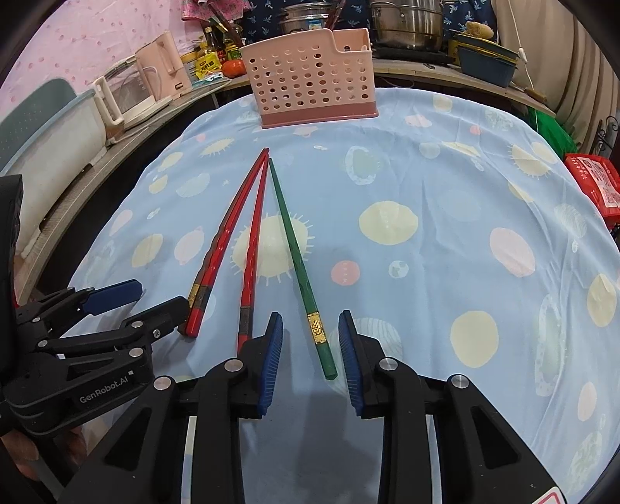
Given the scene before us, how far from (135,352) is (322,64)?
1.190ft

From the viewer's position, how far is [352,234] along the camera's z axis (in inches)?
7.00

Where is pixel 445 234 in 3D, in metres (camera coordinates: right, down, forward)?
(0.101, -0.020, 0.161)

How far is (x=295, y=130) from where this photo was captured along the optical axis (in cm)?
29.8

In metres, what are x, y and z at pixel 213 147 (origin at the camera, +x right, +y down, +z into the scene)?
(-0.153, -0.177, 0.323)

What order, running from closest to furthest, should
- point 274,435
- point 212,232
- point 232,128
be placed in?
point 274,435 → point 212,232 → point 232,128

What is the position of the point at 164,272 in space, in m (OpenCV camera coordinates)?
(-0.134, 0.011, 0.189)

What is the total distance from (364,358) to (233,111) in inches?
19.26

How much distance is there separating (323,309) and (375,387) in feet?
0.272

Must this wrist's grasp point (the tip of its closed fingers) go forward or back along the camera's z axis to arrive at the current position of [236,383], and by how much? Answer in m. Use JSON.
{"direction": "back", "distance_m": 0.062}

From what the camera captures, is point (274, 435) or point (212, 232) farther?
point (212, 232)

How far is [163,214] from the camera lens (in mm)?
242

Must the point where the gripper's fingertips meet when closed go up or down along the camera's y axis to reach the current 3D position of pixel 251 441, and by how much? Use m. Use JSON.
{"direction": "down", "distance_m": 0.065}

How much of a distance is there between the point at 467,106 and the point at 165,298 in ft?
1.567

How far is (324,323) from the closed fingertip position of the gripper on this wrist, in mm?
14

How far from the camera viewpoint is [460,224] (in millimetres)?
164

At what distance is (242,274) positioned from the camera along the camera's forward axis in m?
0.173

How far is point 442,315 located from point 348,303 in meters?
0.060

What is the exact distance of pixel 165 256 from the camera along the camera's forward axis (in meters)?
0.202

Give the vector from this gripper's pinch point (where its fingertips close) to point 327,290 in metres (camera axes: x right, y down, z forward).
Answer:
(0.009, -0.018, 0.025)

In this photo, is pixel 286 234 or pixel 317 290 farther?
pixel 286 234

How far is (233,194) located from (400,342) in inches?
8.22

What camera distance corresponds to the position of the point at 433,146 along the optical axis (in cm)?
22.1

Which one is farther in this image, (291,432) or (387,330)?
(387,330)

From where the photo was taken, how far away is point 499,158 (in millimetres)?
206

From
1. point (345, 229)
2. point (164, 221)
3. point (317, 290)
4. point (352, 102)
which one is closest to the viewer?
point (317, 290)

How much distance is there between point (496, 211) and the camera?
0.162m
